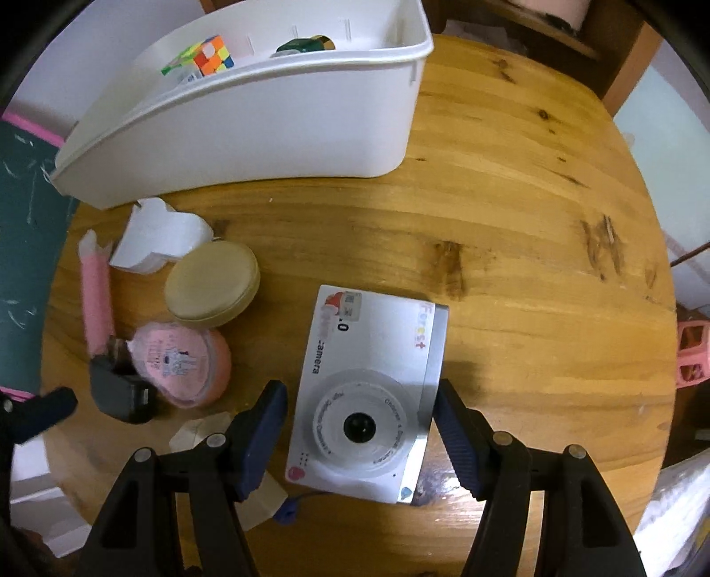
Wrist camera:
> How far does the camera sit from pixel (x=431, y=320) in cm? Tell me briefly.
Approximately 10.8 centimetres.
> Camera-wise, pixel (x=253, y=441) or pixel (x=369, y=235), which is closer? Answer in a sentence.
Pixel (x=253, y=441) sits closer.
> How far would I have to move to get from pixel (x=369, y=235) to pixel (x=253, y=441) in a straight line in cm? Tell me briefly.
11.0 centimetres
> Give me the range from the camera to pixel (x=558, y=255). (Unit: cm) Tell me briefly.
13.0 centimetres from the camera.
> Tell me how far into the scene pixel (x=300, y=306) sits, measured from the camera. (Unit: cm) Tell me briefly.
About 13.4 centimetres from the camera.
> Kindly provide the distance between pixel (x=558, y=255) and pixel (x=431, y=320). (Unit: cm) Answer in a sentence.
They're about 10.0 centimetres apart.
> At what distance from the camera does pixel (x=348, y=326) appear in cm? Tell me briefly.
About 10.9 centimetres from the camera.
